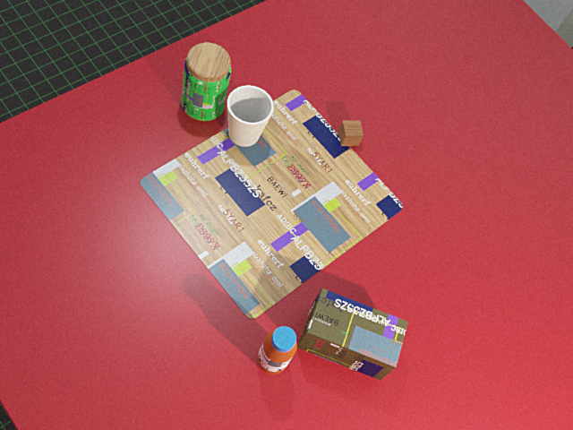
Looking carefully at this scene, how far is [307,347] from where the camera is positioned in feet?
3.307

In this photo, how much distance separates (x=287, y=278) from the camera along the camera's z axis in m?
1.068

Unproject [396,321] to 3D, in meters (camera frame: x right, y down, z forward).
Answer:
(0.148, 0.143, 0.992)

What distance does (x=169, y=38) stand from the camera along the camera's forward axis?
214.8 centimetres

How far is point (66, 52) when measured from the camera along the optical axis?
2.063 metres

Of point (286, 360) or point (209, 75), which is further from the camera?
point (209, 75)

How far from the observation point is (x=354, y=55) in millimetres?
1280

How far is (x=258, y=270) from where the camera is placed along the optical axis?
1065mm

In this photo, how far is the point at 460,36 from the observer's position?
1346 mm

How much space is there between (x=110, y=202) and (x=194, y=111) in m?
0.194

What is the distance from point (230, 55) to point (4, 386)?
2.060 feet

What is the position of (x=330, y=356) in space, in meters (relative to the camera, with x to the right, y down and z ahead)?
(0.061, 0.195, 1.010)

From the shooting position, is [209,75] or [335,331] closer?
[335,331]

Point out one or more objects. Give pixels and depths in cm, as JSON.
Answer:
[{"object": "bottle", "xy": [277, 350], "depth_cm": 93.2}, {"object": "cube", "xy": [350, 133], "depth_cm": 116.7}]

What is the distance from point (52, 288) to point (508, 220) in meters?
0.704

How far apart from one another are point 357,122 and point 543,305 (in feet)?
1.325

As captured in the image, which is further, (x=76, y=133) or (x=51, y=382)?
(x=76, y=133)

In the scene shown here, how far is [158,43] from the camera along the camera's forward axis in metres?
2.134
